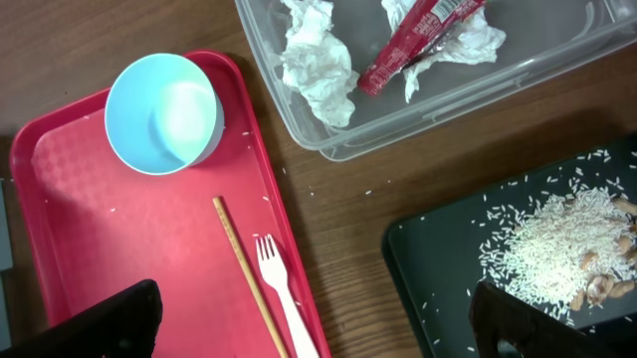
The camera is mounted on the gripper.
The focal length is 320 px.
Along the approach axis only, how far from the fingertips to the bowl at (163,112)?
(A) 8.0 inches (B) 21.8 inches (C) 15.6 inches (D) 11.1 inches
D
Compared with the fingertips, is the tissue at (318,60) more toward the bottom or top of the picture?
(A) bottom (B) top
B
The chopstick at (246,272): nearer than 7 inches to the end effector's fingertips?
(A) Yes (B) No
B
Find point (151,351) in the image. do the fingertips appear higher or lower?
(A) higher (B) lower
A
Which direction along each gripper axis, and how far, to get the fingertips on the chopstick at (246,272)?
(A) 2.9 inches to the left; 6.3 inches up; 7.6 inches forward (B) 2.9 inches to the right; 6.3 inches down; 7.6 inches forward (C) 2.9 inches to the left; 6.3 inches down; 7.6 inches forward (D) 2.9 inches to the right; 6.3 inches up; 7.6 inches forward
C
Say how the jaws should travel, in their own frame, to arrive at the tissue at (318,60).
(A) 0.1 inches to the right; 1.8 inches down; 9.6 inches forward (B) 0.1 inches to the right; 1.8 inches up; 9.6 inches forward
B
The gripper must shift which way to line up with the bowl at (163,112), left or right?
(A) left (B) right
A
